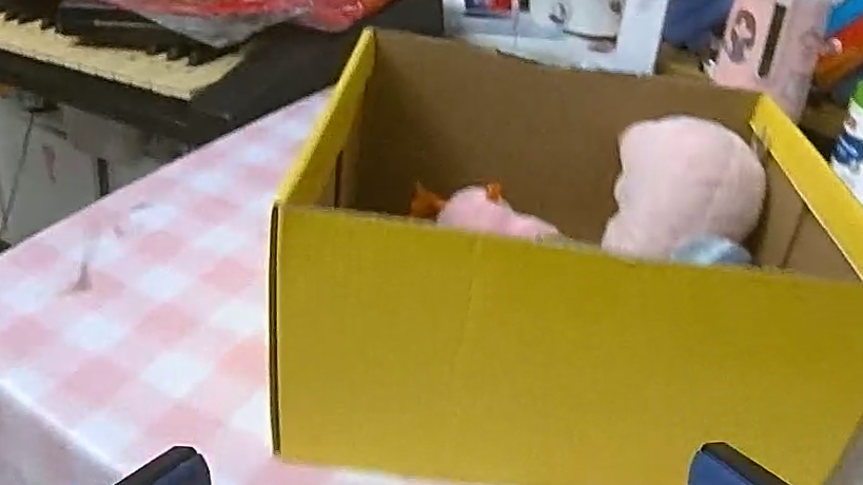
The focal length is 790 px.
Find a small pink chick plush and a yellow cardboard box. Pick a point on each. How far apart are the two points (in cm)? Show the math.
Small pink chick plush: pixel (692, 176), depth ≈ 38.8 cm
Yellow cardboard box: pixel (424, 352), depth ≈ 27.6 cm
Difference across the image ≈ 15.2 cm
Depth difference = 38.8 − 27.6 = 11.2 cm
Total distance = √(difference across the image² + depth difference²) = √(15.2² + 11.2²) = 18.9 cm
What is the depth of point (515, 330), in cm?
26.9
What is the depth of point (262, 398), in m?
0.339
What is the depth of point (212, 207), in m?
0.472
